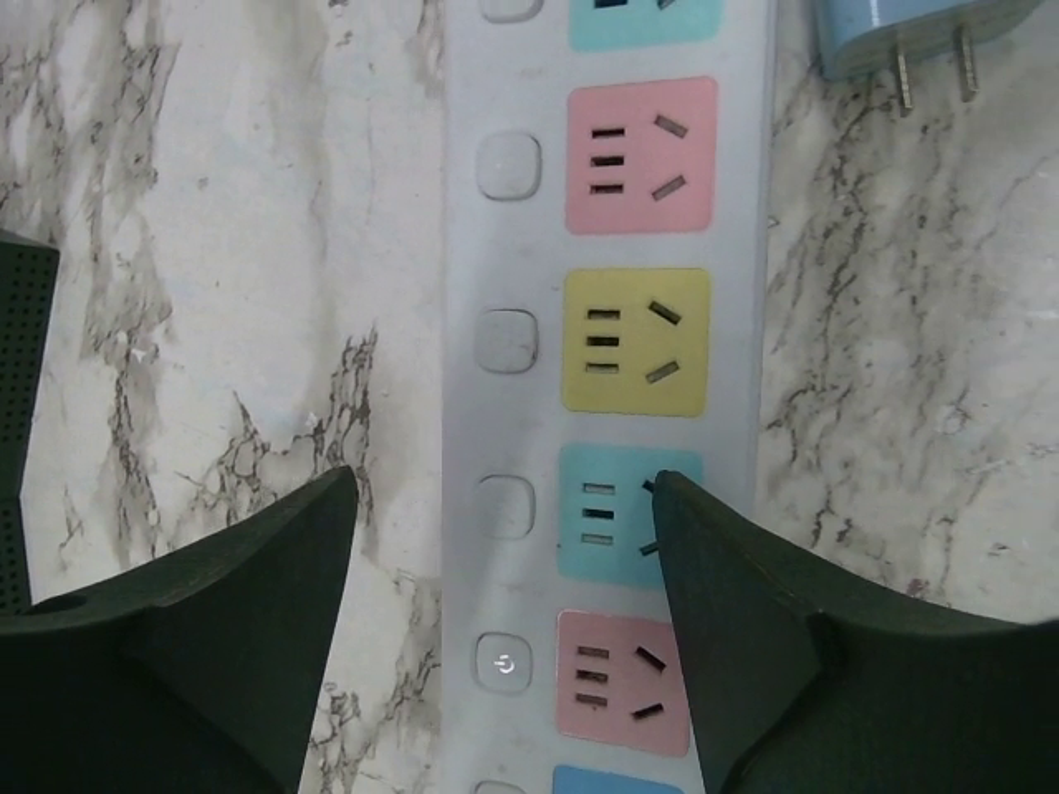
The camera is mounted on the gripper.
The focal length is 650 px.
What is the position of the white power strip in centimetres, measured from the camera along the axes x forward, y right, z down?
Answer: (15.0, 1.7, -5.5)
